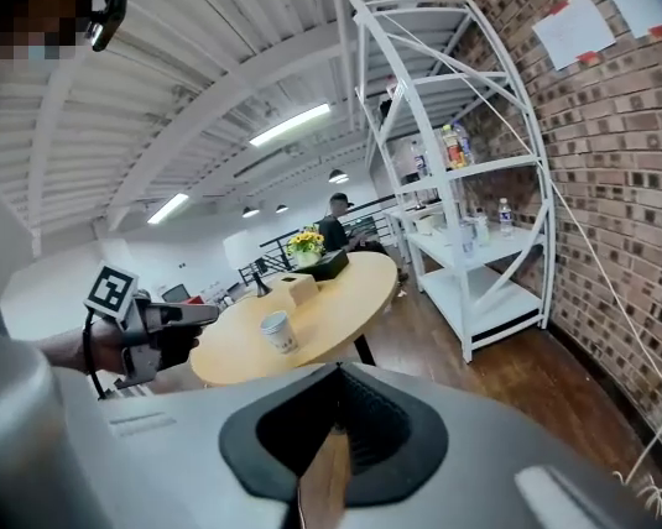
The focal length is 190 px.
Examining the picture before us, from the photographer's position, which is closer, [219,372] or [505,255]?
[219,372]

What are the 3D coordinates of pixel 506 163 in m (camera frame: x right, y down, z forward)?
(0.679, -0.412, 0.515)

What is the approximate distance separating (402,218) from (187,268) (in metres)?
4.849

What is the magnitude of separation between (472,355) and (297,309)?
38.68 inches

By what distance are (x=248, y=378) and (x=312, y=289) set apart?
0.385 metres

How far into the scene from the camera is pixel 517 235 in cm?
69.9

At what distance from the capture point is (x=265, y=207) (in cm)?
463.2

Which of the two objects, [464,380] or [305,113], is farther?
[305,113]

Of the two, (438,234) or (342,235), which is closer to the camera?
(438,234)

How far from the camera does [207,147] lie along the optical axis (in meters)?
2.459

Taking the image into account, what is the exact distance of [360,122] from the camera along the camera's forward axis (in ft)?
9.735

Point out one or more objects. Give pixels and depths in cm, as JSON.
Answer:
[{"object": "cup", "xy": [275, 329], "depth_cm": 39.3}]

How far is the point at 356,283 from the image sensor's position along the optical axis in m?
0.661

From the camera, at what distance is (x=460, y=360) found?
826 mm

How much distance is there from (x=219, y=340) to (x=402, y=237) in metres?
2.315

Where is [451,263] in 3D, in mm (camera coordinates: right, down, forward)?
(552, -8, 769)

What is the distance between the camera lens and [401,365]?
3.248 ft

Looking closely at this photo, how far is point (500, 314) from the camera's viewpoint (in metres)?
0.777
